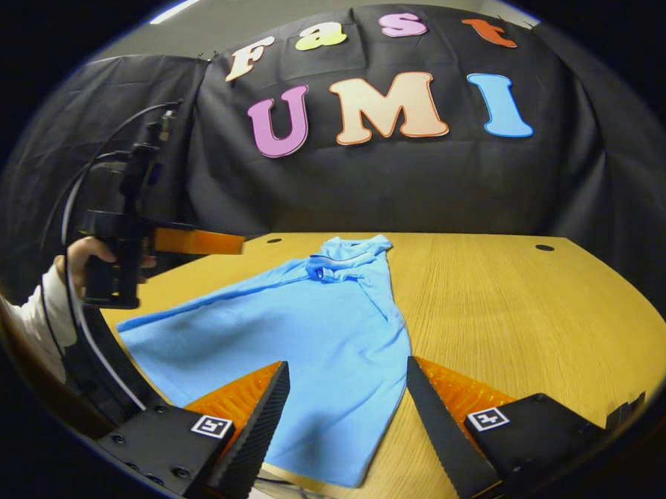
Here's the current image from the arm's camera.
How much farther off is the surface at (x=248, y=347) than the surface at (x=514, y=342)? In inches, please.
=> ~2.5 inches
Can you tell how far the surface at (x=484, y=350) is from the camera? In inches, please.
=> ~7.5 inches
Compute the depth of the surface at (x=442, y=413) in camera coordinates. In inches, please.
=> ~2.7 inches
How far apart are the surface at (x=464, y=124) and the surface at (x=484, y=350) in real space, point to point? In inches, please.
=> ~27.8 inches
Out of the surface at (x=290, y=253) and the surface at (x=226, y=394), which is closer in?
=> the surface at (x=226, y=394)
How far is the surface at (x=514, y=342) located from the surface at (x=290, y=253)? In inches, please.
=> ~21.8 inches
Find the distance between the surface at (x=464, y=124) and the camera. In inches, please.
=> ~21.8 inches
